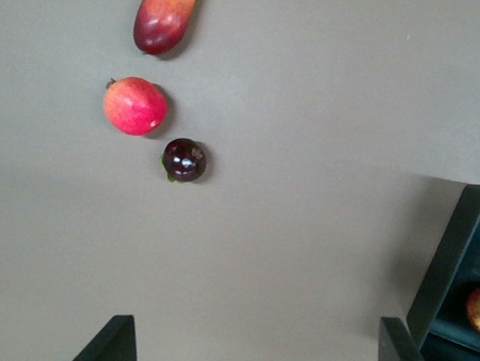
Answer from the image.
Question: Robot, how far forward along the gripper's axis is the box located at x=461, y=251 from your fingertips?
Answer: About 32.7 cm, forward only.

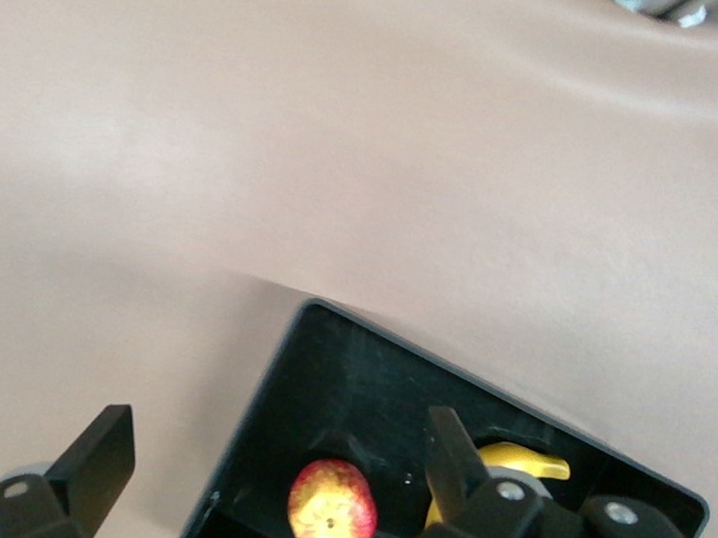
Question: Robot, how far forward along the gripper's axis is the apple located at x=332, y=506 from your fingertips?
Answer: About 21.0 cm, forward only.

